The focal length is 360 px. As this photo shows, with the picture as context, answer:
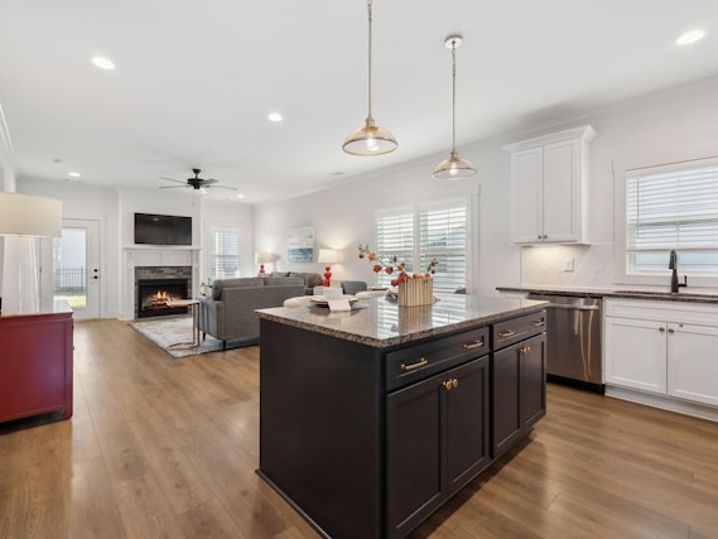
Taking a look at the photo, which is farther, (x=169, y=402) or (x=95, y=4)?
(x=169, y=402)

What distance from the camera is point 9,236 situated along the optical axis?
2684 mm

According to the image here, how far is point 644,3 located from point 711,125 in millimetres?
1664

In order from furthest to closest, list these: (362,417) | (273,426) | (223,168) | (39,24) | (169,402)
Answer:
(223,168)
(169,402)
(39,24)
(273,426)
(362,417)

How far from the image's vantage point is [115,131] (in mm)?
4402

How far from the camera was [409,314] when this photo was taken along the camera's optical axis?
2045 millimetres

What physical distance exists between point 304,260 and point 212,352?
11.4ft

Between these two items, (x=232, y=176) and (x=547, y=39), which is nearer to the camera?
(x=547, y=39)

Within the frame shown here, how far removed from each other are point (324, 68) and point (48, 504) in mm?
3397

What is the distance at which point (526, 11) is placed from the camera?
2.37 metres

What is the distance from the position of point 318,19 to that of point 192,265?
7.24 m

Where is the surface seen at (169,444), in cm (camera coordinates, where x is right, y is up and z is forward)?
(-130, -121, 247)

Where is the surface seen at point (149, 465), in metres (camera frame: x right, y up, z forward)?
(-1.30, -1.21, 2.21)

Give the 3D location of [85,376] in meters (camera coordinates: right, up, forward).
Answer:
(-2.96, -1.16, 3.84)

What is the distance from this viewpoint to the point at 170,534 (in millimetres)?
1644

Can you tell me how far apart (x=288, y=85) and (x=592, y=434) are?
3768 mm

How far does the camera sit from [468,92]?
11.4ft

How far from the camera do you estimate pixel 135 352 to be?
4851 millimetres

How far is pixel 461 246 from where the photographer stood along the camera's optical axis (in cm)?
516

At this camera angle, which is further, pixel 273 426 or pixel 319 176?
pixel 319 176

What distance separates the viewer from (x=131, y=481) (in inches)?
80.4

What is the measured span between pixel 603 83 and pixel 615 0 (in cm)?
123

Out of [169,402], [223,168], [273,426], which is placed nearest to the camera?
[273,426]
